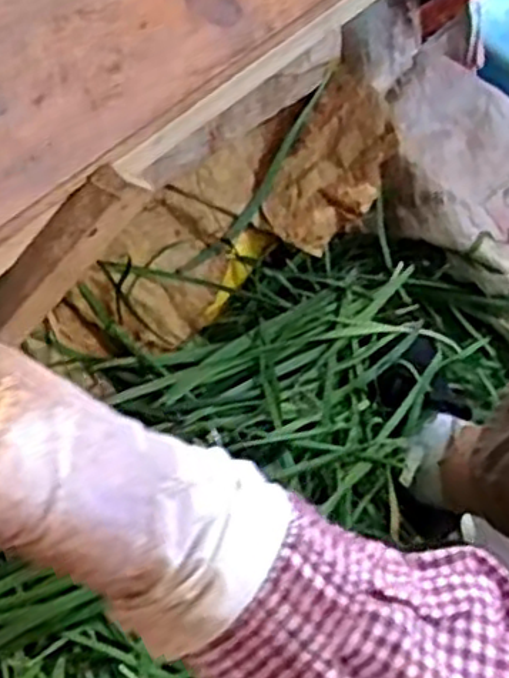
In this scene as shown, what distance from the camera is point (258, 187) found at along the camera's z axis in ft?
2.610

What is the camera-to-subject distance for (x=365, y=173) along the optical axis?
79.5cm

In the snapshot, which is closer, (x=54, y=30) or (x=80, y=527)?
(x=80, y=527)

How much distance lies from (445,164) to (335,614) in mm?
659

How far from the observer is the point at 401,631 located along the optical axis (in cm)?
25.4

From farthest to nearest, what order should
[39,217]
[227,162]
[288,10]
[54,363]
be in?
[227,162] > [54,363] > [288,10] > [39,217]

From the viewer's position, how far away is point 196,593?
0.781 feet

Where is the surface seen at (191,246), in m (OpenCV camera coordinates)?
(-0.054, -0.081, 0.755)

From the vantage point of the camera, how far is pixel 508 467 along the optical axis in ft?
1.920

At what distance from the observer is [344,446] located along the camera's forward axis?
0.717 m

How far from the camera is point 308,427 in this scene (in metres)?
0.732

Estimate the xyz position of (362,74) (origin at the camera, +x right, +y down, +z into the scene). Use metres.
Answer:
(0.105, -0.254, 0.824)

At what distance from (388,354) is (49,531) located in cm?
61.1

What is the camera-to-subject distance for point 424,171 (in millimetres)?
826

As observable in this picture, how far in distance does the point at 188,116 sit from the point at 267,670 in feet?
0.920

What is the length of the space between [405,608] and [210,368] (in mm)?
493

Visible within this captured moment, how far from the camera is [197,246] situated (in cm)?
75.7

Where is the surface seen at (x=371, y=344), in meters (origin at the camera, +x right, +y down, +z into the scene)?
(0.105, 0.004, 0.804)

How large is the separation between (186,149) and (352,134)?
16.9cm

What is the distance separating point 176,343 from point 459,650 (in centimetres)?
52.7

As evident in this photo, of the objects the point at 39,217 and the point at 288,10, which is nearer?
the point at 39,217

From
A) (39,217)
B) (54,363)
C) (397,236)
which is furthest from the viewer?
(397,236)
